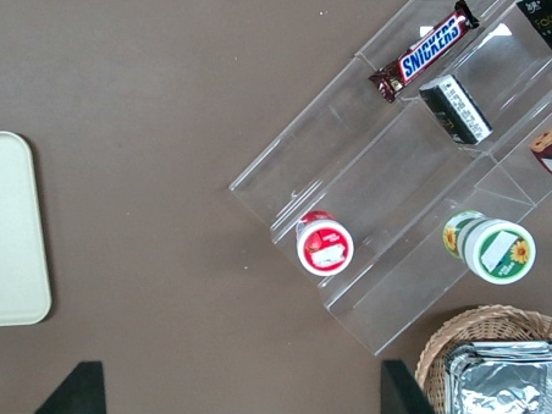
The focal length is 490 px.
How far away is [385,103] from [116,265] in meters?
0.407

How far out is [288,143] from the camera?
0.614 meters

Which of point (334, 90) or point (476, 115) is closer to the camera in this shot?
point (476, 115)

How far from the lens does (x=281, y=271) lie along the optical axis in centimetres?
64.6

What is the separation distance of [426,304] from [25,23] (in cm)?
59.2

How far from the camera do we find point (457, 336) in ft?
2.104

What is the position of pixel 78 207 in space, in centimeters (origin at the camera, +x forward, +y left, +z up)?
(63.0, 25.6, 0.0)

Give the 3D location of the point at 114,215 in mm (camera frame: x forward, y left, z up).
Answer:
(633, 211, -11)

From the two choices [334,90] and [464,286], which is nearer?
[334,90]

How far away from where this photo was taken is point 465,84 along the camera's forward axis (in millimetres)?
601

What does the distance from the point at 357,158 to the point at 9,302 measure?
0.497 metres

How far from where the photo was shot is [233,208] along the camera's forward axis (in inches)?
24.85

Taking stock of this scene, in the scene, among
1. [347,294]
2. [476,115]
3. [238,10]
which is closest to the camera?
[476,115]

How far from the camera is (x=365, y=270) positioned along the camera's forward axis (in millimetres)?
604

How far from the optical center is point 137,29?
0.592 m

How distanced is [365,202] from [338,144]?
82 millimetres

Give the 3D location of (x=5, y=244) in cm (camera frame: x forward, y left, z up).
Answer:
(63.8, 35.4, -4.9)

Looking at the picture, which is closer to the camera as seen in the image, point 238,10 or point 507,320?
point 238,10

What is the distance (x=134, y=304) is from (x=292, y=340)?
21.7cm

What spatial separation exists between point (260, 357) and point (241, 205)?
8.28 inches

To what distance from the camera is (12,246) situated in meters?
0.638

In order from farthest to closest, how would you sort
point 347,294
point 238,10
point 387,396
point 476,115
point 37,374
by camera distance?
point 37,374
point 347,294
point 238,10
point 476,115
point 387,396

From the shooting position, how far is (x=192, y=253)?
0.640 meters
